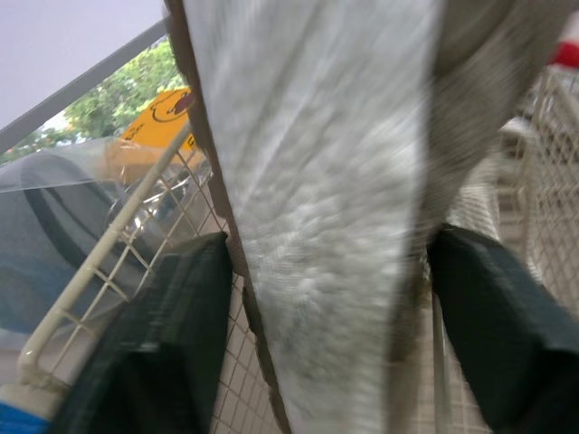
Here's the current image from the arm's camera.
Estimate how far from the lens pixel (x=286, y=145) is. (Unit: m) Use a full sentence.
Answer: The estimated depth of pixel (x=286, y=145) from the camera is 0.069 metres.
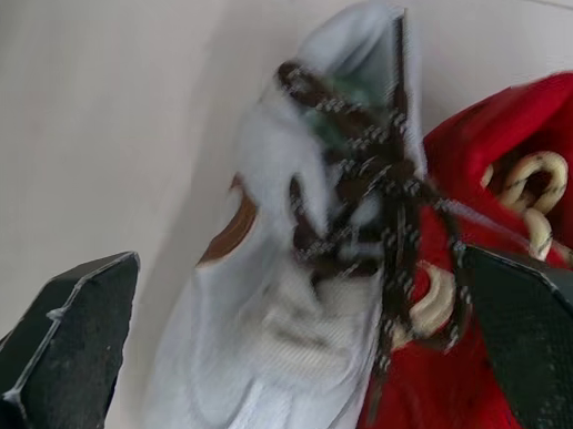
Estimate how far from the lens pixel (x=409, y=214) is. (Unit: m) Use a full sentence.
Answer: The estimated depth of pixel (x=409, y=214) from the camera is 0.115 metres.
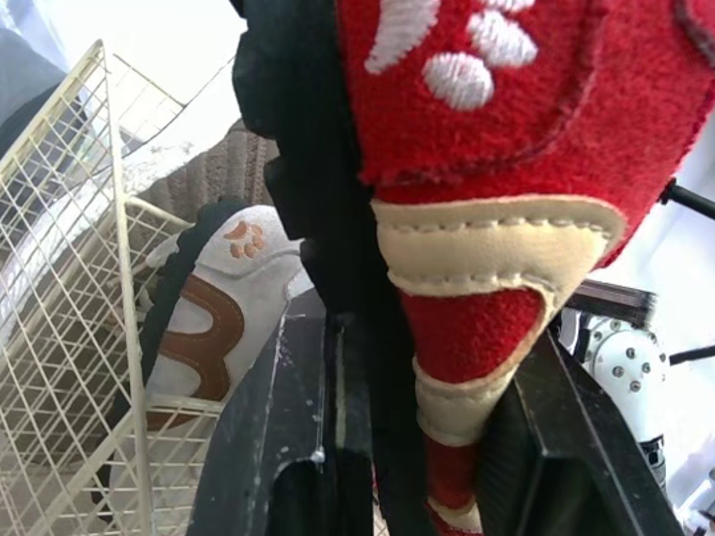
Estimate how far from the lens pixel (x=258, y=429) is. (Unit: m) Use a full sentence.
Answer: The estimated depth of pixel (x=258, y=429) from the camera is 0.061 metres.
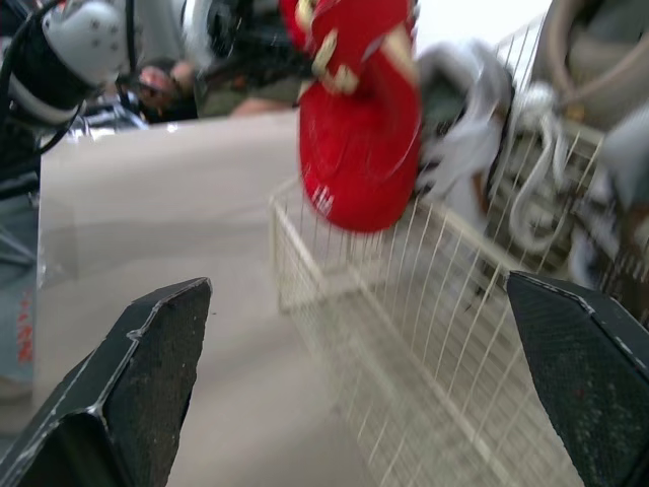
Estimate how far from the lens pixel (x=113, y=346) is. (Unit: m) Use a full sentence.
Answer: The estimated depth of pixel (x=113, y=346) from the camera is 0.065 metres.
